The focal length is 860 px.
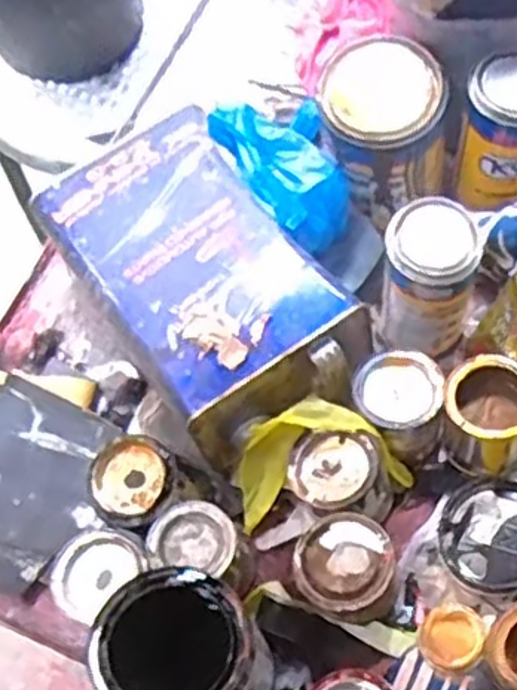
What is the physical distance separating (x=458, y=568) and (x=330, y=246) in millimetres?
285

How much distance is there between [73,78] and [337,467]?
2.455 feet

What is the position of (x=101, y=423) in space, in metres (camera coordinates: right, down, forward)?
(-0.127, 0.069, 0.745)

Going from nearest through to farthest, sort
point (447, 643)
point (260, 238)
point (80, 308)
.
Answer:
1. point (447, 643)
2. point (260, 238)
3. point (80, 308)

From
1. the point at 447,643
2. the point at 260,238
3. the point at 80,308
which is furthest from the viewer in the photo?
the point at 80,308

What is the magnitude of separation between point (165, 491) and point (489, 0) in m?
0.443

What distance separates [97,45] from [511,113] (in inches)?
25.67

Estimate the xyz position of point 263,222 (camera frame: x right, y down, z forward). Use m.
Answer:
(0.007, -0.090, 0.701)

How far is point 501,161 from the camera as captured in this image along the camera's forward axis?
73.7 cm

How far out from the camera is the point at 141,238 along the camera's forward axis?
0.723m

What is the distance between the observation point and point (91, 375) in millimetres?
788

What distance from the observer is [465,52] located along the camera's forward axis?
722 mm

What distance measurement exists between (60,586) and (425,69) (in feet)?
1.621

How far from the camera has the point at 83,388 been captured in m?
0.758

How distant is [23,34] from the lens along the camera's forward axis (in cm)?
117.0

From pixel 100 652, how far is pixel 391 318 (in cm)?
37.0

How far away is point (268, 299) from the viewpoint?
2.197ft

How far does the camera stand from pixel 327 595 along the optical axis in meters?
0.611

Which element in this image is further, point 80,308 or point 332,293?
point 80,308

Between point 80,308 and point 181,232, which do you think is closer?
point 181,232

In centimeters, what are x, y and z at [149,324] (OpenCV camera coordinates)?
(-7.9, -1.1, 68.2)

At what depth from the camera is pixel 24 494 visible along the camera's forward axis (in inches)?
28.64
